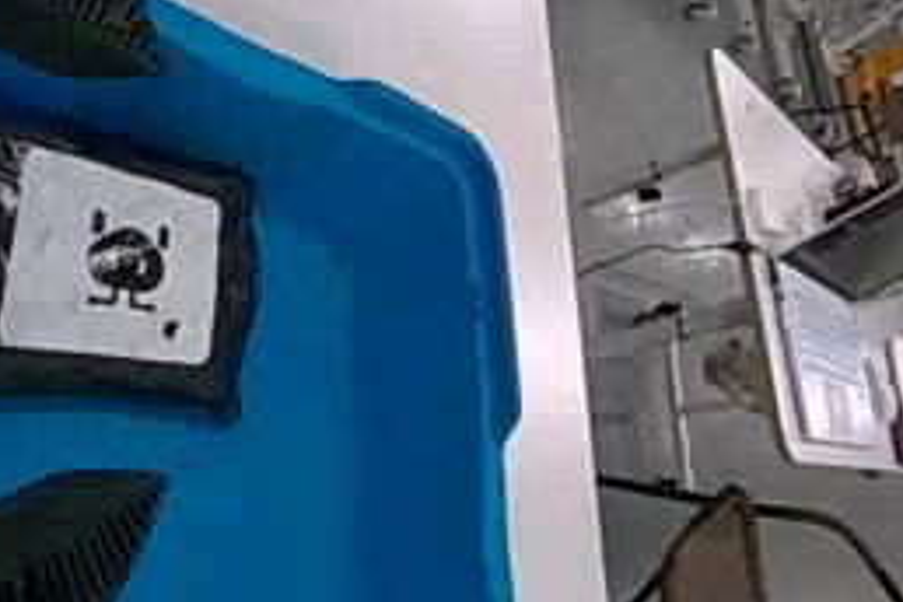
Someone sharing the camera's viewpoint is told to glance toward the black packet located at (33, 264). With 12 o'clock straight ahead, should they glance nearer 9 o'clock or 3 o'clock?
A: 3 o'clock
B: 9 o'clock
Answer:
B
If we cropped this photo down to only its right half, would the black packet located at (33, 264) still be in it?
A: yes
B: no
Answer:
B
